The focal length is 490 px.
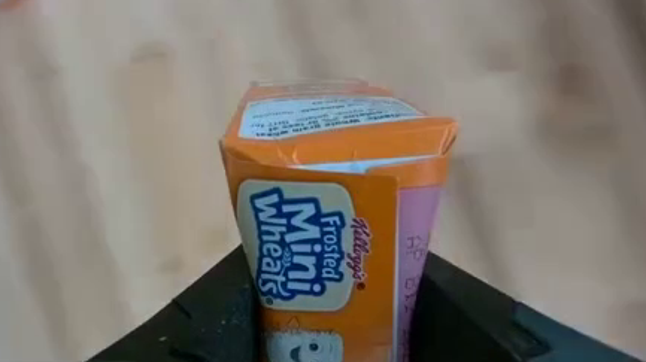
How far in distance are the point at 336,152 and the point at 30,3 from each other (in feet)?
1.27

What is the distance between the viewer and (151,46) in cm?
35.5

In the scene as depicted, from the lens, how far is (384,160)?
78 mm

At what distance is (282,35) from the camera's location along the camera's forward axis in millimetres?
350

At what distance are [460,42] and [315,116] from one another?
279mm

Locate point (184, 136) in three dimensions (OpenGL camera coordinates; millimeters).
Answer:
(-102, 33, -352)

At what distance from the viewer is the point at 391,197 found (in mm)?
79

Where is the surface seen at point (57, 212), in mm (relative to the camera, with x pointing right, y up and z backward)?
(-201, -24, -356)

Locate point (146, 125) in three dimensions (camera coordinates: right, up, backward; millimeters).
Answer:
(-130, 41, -354)

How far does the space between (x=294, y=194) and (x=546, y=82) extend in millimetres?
309

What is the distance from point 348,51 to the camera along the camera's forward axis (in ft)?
1.14

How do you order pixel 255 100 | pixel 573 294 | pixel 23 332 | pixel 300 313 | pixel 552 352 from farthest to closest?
pixel 23 332 > pixel 573 294 > pixel 255 100 > pixel 300 313 > pixel 552 352

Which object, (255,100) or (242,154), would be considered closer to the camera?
(242,154)

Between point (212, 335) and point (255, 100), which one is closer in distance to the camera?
point (212, 335)

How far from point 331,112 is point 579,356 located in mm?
58

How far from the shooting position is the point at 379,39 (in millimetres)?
345

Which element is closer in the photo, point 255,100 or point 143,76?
point 255,100

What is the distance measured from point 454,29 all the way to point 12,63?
1.084ft

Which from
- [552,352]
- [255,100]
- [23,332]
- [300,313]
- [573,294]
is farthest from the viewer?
[23,332]

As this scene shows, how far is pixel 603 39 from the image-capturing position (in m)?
0.34

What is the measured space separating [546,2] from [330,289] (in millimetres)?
327

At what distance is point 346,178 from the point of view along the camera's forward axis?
7.8cm

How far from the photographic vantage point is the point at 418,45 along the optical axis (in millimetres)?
344
